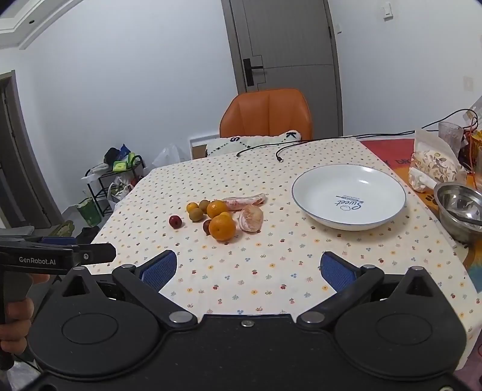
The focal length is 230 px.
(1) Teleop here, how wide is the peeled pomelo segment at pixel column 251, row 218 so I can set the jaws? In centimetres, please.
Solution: 4.1 cm
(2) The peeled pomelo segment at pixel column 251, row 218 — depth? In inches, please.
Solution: 14.8 in
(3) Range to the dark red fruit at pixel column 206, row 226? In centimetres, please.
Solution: 37.7 cm
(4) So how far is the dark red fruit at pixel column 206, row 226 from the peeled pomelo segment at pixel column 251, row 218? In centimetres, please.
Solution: 7.7 cm
